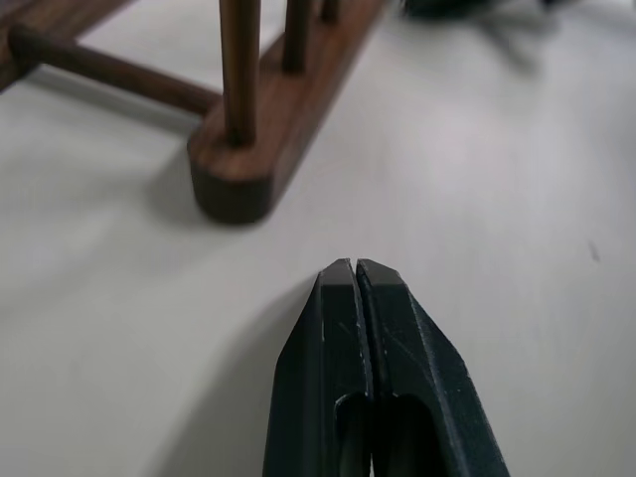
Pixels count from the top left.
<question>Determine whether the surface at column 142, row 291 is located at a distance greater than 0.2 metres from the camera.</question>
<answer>No.</answer>
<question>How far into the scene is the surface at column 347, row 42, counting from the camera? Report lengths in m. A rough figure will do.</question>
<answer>0.15</answer>
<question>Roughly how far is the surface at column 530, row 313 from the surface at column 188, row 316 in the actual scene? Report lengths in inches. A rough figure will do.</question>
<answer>4</answer>
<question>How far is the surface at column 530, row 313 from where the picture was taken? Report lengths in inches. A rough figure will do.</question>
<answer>4</answer>
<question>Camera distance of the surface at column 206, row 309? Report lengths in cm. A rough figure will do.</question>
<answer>9</answer>
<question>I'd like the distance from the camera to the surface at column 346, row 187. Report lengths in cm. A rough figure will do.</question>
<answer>13</answer>
